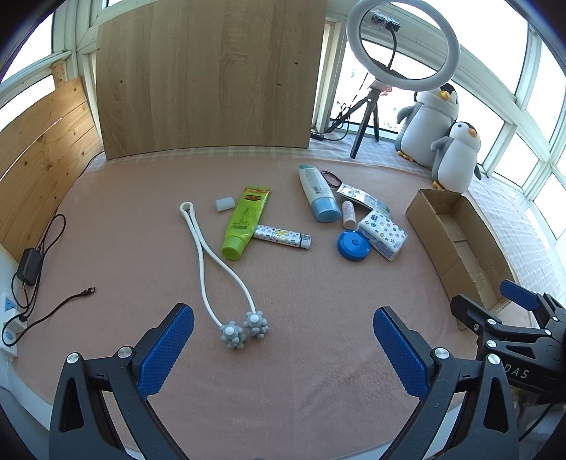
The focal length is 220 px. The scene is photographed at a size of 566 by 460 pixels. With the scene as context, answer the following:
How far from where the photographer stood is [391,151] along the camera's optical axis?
0.56 meters

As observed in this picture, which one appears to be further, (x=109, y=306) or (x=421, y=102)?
(x=421, y=102)

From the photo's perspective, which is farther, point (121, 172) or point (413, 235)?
point (121, 172)

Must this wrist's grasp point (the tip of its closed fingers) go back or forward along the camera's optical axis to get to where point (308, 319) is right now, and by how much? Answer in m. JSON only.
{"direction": "forward", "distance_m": 0.119}

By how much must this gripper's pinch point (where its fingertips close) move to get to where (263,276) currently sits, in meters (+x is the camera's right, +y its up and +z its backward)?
(-0.027, -0.010, -0.147)

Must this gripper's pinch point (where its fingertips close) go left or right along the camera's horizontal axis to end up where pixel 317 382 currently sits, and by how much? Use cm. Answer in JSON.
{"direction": "right", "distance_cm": 3.8}

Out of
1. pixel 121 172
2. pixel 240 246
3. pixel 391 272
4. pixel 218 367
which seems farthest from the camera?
pixel 121 172

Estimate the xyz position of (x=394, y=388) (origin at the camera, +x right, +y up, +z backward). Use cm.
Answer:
(13.4, -17.9, -19.6)

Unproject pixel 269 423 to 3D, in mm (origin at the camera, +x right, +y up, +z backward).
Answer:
(-15, -190, -169)

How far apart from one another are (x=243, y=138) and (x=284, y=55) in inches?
8.64

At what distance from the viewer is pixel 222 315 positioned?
0.24 metres

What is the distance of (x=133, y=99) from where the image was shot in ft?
1.11

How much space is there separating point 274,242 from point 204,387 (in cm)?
21.3

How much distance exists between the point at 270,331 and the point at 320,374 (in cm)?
7.8

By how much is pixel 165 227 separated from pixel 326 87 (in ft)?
1.64

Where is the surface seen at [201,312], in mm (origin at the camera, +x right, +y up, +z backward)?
(-99, -85, -239)

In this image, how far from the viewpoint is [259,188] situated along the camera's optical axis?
37.5cm

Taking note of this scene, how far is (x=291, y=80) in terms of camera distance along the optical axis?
14.82 inches

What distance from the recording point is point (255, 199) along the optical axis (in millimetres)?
344

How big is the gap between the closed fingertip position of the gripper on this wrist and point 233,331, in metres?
0.09

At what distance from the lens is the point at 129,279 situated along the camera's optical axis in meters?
0.25

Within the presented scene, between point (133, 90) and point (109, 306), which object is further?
point (133, 90)

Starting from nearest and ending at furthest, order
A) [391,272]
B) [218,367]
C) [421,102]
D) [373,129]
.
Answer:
[218,367]
[391,272]
[421,102]
[373,129]

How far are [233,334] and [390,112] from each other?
0.73 meters

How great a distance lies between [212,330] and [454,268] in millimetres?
356

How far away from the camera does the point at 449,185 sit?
0.44 metres

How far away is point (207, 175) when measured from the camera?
394 mm
